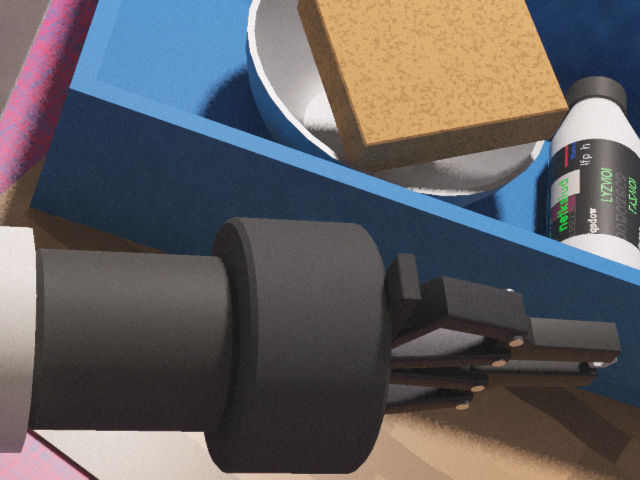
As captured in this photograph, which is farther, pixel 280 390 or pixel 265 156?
pixel 265 156

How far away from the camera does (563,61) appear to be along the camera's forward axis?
0.76 metres

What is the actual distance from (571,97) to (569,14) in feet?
0.15

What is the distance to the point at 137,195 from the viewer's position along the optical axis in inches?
23.25

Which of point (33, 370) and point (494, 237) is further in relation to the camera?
point (494, 237)

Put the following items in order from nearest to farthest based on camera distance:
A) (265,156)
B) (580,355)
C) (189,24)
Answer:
(580,355)
(265,156)
(189,24)

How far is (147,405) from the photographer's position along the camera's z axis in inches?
17.22

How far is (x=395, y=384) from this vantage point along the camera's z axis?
50.7 cm

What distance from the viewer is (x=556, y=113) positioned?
615 millimetres

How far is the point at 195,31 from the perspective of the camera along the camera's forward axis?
69.4 cm

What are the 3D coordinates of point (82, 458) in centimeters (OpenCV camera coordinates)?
(-8.8, 8.1, 54.6)

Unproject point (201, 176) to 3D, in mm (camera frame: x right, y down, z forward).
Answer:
(-46, -25, 577)

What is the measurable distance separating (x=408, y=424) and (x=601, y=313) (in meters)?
0.09

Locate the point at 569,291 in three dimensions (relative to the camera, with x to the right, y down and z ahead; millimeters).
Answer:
(102, 21, 602)

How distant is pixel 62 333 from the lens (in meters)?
0.42

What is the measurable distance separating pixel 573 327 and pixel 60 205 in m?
0.23

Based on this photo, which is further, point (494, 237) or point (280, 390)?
point (494, 237)

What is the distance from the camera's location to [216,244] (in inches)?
18.95

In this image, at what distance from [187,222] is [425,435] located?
13.1 cm

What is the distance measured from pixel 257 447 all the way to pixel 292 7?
29.4cm

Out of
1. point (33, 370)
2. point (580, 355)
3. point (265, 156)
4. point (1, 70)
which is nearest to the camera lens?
point (1, 70)

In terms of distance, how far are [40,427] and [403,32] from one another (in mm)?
256

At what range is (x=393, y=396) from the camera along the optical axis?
505mm
